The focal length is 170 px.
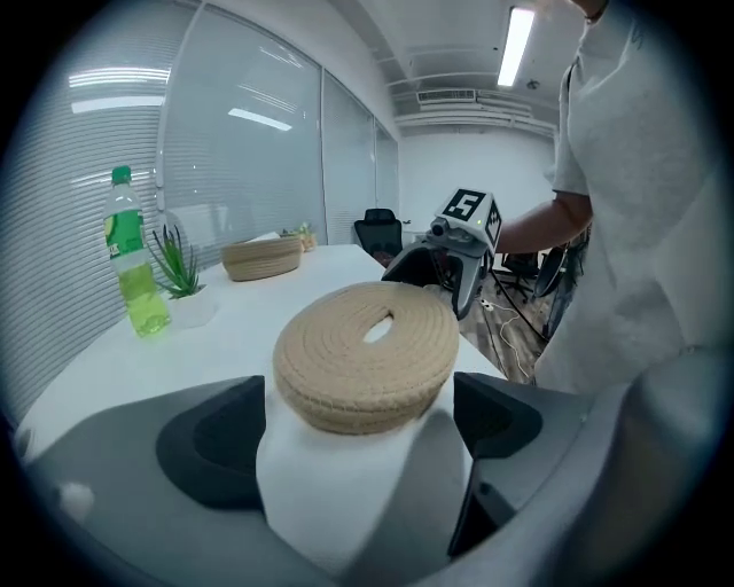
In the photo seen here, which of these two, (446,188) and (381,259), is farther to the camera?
(446,188)

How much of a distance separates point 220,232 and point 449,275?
95.7 cm

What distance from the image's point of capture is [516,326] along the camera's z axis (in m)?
1.413

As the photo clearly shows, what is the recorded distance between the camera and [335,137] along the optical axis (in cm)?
117.3

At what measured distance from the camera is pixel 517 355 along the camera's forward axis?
3.516ft

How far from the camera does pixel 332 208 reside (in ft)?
4.448

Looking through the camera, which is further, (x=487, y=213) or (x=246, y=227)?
(x=246, y=227)

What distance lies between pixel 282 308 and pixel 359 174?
190.9 cm

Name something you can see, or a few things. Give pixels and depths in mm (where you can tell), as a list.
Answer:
- small potted plant [179, 268]
- basket [262, 259]: 345 mm
- lid [364, 357]
- green bottle [132, 259]

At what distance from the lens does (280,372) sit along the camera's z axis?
0.103m

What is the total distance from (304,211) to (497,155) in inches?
133.83

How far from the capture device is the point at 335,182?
52.07 inches

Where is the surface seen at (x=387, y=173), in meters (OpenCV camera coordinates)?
(0.297, -1.777, 2.258)

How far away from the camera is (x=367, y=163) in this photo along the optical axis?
5.664 feet

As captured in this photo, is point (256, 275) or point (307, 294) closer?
point (307, 294)

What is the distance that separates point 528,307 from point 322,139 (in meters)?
2.845

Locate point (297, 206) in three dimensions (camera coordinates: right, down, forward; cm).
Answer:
(-46.7, -58.2, 104.8)

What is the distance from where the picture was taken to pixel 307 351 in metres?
0.117
